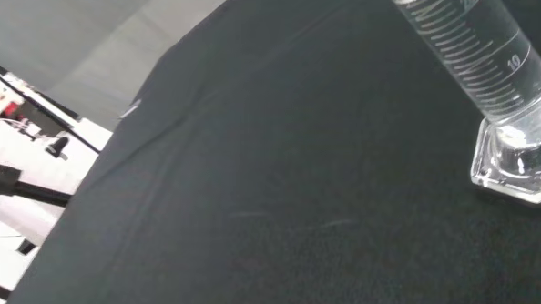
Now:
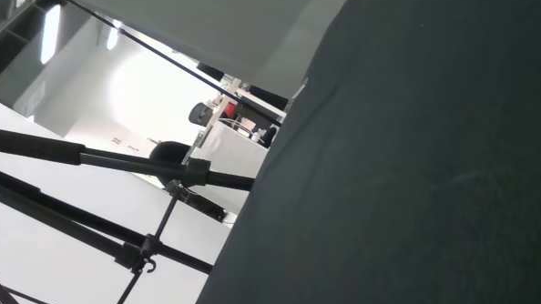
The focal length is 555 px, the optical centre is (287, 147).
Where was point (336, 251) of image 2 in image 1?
[200, 277]
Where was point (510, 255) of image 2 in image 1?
[384, 289]
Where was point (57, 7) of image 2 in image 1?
out of view
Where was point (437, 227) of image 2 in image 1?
[314, 262]
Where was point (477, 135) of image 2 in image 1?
[348, 189]
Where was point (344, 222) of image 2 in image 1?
[208, 250]
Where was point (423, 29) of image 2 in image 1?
[284, 85]
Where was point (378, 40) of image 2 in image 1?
[232, 83]
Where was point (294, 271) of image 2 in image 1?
[145, 294]
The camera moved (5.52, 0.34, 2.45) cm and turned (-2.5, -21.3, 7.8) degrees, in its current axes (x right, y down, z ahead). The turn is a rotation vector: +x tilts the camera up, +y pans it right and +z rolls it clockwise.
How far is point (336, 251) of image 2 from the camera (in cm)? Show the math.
Same point in image 1: (200, 277)
Lens distortion: small
Corrected for the turn = (200, 277) rotated by (2.5, 21.3, -7.8) degrees = (425, 250)
Disparity in x = 425 - 336 = 89 px
Pixels from centre = 425 - 287 = 138 px
Depth = (focal length × move right - pixels from centre × move ahead) / disparity = (555 × 5.52 - 138 × 2.45) / 89 = (3063.6 - 338.1) / 89 = 2725.5 / 89 = 30.6 cm
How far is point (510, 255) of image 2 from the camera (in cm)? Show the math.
Same point in image 1: (384, 289)
Lens distortion: small
Corrected for the turn = (384, 289) rotated by (2.5, 21.3, -7.8) degrees = (641, 251)
Disparity in x = 641 - 510 = 131 px
Pixels from centre = 641 - 287 = 354 px
Depth = (focal length × move right - pixels from centre × move ahead) / disparity = (555 × 5.52 - 354 × 2.45) / 131 = (3063.6 - 867.3) / 131 = 2196.3 / 131 = 16.8 cm
